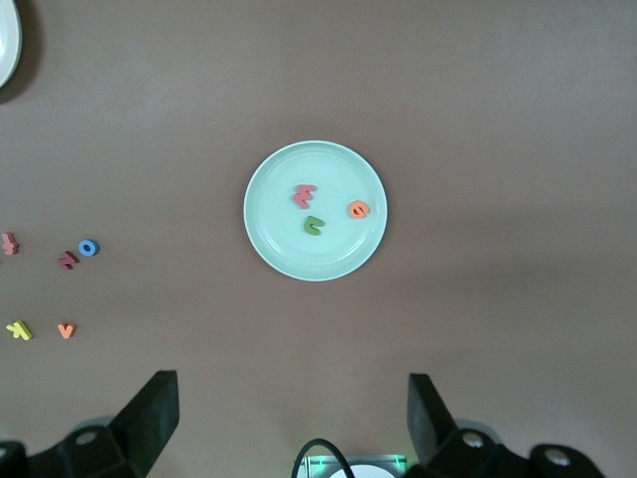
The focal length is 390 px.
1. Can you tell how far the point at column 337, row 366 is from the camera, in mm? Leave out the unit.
636
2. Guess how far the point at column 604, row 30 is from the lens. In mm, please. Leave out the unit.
498
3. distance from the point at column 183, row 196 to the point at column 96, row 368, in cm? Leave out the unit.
33.5
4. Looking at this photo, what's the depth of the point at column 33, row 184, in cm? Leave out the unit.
57.0
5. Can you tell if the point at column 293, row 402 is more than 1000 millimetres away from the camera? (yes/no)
no
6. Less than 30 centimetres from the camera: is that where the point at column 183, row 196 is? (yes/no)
no
